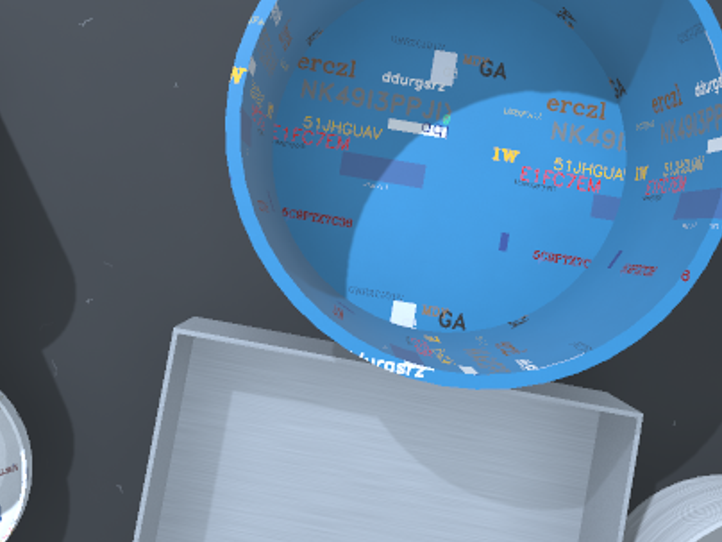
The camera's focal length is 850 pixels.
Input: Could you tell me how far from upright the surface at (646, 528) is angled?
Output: around 4 degrees
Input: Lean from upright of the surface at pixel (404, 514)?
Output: around 90 degrees
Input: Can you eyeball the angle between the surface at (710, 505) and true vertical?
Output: around 2 degrees
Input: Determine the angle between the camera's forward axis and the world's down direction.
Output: around 3 degrees
